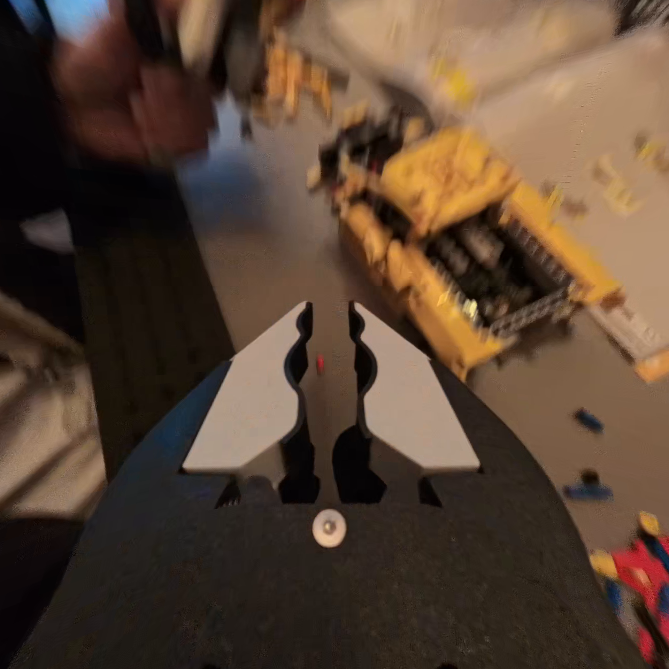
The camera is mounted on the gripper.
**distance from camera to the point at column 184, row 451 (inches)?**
Roughly 2.6 in

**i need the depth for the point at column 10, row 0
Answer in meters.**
Roughly 0.498 m

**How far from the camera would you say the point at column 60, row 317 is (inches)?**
Roughly 8.6 in

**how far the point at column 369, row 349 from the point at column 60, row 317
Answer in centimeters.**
Roughly 25.8 cm

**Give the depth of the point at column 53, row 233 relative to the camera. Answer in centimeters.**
Roughly 26.6 cm

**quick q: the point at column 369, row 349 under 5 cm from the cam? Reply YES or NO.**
NO

